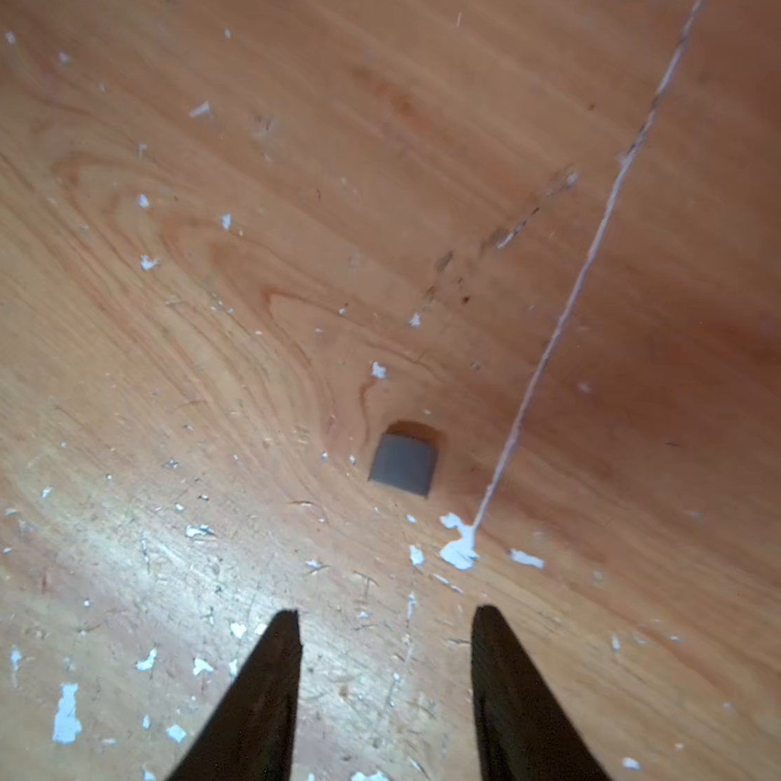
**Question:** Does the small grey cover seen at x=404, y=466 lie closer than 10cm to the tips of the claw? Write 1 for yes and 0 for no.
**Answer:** 1

